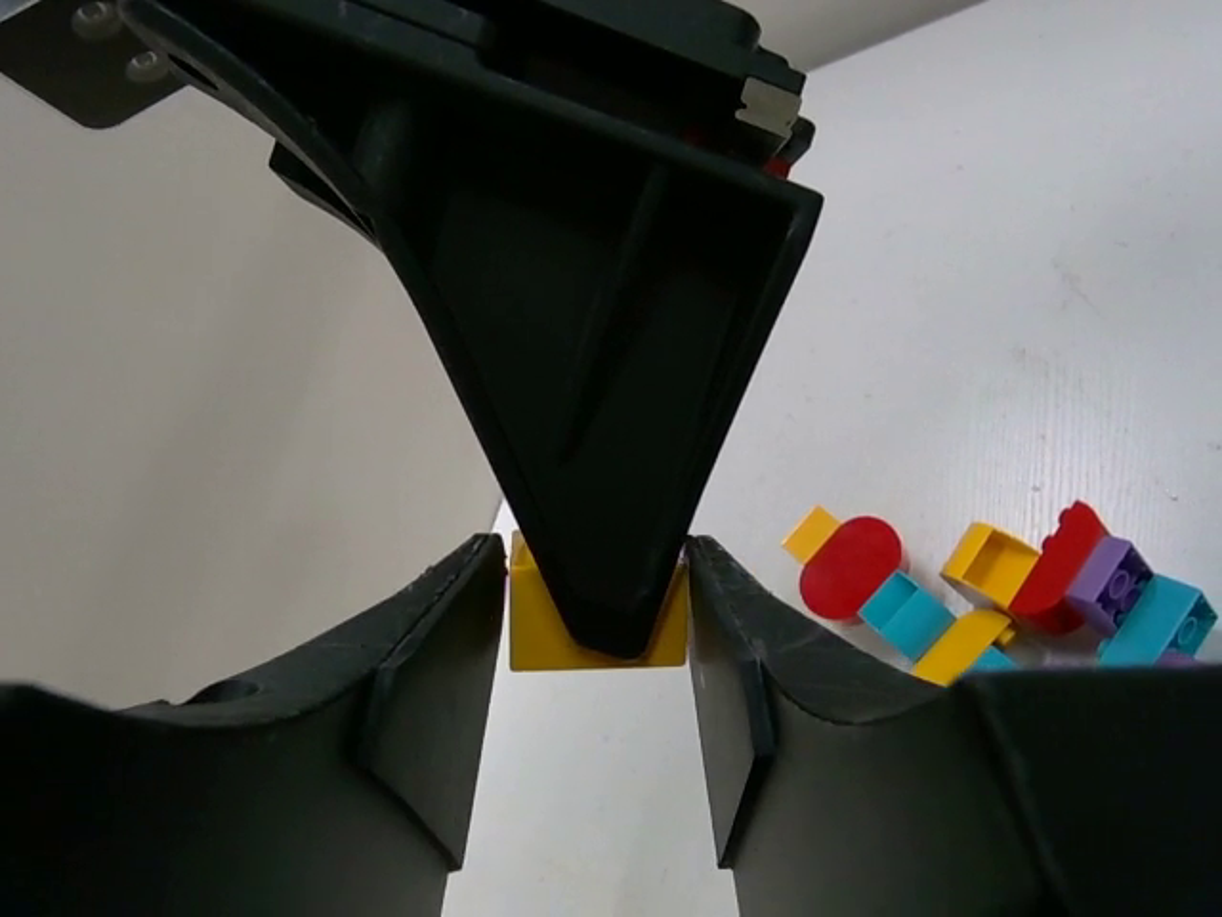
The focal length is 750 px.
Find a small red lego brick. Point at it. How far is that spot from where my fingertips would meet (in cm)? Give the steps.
Where the fingertips would meet: at (587, 550), depth ≈ 14.9 cm
Small red lego brick: at (1041, 606), depth ≈ 34.3 cm
Ahead = object depth - fingertip depth = 34.3 - 14.9 = 19.4 cm
Right of the fingertips ≈ 20.2 cm
Down from the fingertips ≈ 4.7 cm
Distance = sqrt(ahead^2 + right^2 + down^2) = sqrt(19.4^2 + 20.2^2 + 4.7^2) = 28.4 cm
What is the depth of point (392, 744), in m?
0.079
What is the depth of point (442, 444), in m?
0.665
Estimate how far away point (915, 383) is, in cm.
49.4
